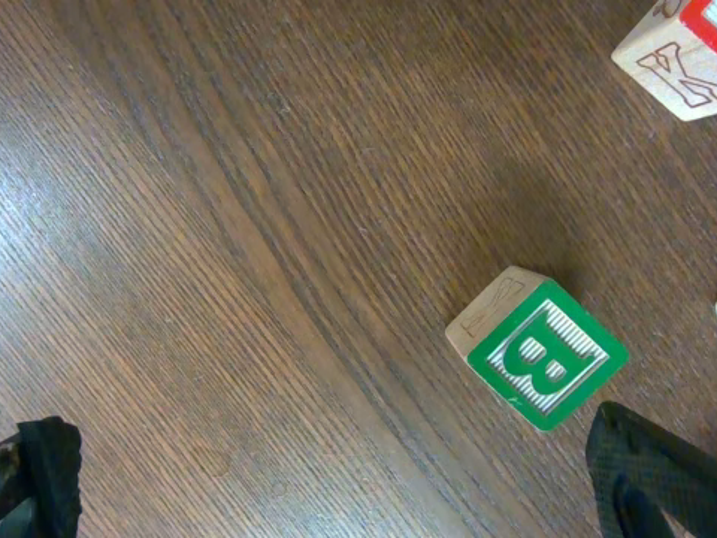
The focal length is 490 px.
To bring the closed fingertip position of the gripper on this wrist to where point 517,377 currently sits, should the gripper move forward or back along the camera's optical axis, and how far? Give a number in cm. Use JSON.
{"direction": "forward", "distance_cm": 6.9}

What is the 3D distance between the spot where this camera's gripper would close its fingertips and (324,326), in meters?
0.095

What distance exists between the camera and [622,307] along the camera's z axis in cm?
19.0

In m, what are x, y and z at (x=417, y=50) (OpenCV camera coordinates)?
(0.021, -0.079, 0.177)

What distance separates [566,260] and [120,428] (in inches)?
7.48

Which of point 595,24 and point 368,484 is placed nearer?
point 595,24

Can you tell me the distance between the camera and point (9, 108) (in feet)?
0.580

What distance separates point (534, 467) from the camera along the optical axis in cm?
19.7

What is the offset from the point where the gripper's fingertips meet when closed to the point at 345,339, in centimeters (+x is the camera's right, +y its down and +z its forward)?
(0.3, -0.6, 9.5)

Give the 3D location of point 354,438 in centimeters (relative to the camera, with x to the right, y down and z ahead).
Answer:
(-0.2, 6.8, 19.5)

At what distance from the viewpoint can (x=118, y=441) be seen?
19.5 cm

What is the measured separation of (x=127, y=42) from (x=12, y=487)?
162 millimetres

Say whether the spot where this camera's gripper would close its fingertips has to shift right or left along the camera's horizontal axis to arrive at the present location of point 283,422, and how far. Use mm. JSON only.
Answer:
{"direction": "left", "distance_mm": 22}

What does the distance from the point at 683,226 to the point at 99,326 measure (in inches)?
8.93

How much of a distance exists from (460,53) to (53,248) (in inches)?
6.81

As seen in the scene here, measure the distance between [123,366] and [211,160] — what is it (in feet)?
0.299

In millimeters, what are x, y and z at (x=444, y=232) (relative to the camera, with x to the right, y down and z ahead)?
(32, -14, 185)

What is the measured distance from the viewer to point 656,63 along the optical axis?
0.172 metres

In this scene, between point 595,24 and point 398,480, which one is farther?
point 398,480

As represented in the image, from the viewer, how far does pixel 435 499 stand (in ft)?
0.650

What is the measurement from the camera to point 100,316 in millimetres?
188

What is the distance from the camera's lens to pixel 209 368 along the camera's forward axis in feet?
0.626

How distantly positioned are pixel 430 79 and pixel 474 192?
4.3cm

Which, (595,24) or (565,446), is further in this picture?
(565,446)

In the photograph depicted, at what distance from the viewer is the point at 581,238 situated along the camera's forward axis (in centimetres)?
18.6
